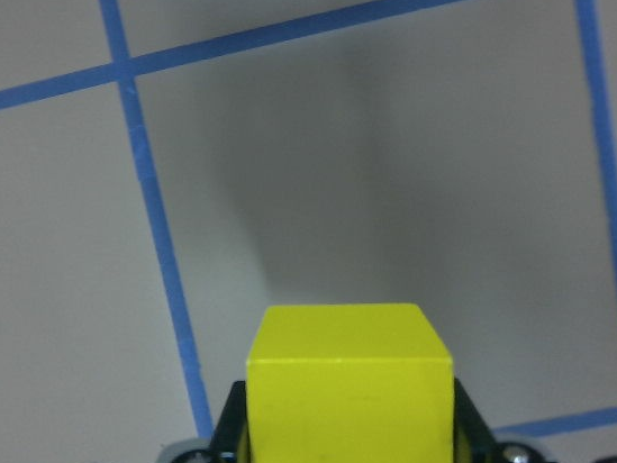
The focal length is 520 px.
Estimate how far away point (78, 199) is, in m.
0.283
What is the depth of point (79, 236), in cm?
28.5
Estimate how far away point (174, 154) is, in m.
0.280
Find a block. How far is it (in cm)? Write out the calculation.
Position in the image: (351, 380)
Endpoints: (247, 396), (453, 396)
Apparent size = 453 - 247 = 206 px
Physical size ≈ 5.3 cm
Distance = focal length · physical size / apparent size = 520 · 5.3 / 206 = 13.4 cm
